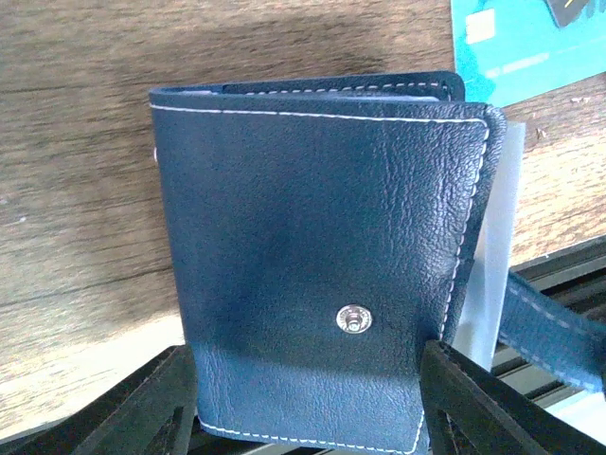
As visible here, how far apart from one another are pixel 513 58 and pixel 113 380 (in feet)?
0.556

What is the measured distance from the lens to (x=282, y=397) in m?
0.109

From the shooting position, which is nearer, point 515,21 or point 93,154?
point 93,154

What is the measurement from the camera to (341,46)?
10.5 centimetres

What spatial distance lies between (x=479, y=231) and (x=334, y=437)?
0.256 ft

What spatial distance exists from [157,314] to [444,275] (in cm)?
8.4

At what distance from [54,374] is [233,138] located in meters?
0.092

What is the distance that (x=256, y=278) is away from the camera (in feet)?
0.301

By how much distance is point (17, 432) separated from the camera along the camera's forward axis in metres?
0.112

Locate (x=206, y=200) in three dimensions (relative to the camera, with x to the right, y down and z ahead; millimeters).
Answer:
(-23, -7, 85)

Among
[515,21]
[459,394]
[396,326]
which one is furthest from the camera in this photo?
[515,21]

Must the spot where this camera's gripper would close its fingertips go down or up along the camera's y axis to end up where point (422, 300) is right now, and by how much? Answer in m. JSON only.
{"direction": "up", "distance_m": 0.018}

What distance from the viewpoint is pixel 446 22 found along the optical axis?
11.3 centimetres

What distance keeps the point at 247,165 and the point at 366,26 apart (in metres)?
0.059

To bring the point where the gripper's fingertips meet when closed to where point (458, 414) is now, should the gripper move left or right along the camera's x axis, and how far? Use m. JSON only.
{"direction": "right", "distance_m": 0.030}

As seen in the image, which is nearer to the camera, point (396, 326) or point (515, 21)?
point (396, 326)

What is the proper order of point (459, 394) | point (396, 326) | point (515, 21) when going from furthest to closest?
1. point (515, 21)
2. point (396, 326)
3. point (459, 394)

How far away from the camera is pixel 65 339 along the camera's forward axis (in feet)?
0.352

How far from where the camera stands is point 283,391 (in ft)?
0.353

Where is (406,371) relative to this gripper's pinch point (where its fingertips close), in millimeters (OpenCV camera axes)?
(26, 3, 3)

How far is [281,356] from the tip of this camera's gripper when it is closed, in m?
0.010

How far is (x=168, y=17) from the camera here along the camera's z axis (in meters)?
0.089

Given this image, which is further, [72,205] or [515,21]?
[515,21]

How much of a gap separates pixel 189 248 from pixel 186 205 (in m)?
0.012

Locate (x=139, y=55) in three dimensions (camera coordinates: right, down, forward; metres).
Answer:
(-0.041, -0.043, 0.089)

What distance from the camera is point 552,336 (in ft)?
0.258

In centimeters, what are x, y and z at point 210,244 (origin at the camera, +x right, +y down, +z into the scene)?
(-2.3, 0.3, 9.0)
